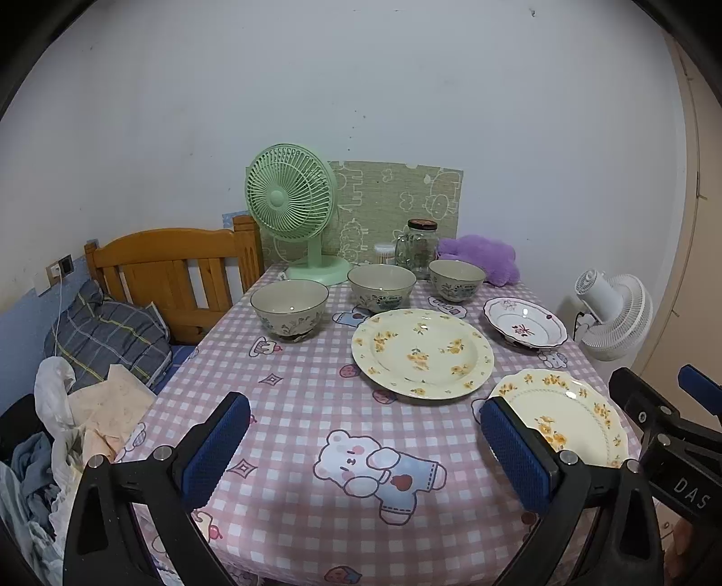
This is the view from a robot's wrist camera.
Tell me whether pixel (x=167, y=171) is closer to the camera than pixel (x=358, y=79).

nope

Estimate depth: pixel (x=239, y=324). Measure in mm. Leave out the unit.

478

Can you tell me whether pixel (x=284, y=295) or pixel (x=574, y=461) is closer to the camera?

pixel (x=574, y=461)

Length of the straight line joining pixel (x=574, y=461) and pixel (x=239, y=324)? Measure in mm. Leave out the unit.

514

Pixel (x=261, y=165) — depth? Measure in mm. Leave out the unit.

474

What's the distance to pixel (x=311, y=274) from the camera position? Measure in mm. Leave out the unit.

643

